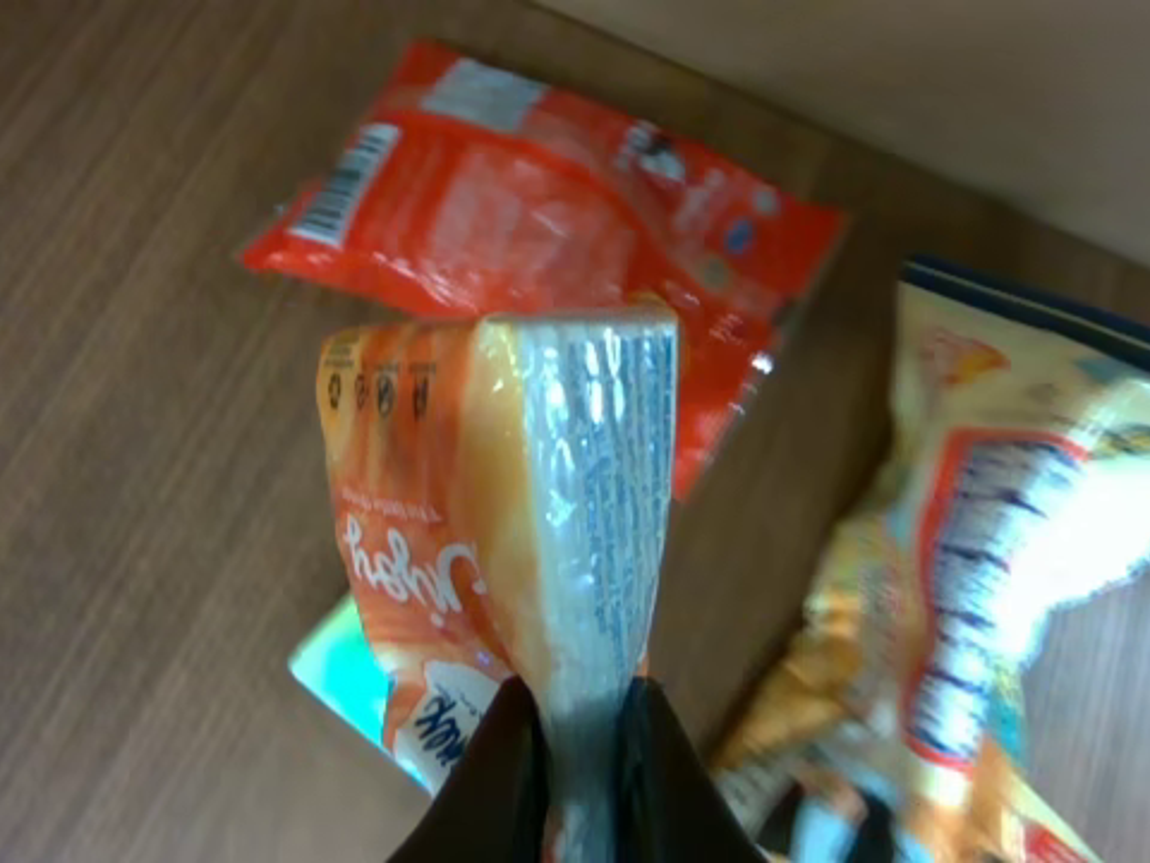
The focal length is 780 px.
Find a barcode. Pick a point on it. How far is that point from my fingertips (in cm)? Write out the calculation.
Where the fingertips would meet: pixel (580, 715), depth ~ 9.5 cm
Barcode: pixel (327, 219), depth ~ 23.2 cm
Ahead = object depth - fingertip depth = 23.2 - 9.5 = 13.7 cm
Right of the fingertips ~ -7.6 cm
Down from the fingertips ~ -9.8 cm
Total distance = sqrt(ahead**2 + right**2 + down**2) = sqrt(13.7**2 + (-7.6)**2 + (-9.8)**2) = 18.5 cm
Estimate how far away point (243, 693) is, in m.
0.237
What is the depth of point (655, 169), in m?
0.255
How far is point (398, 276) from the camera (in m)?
0.232
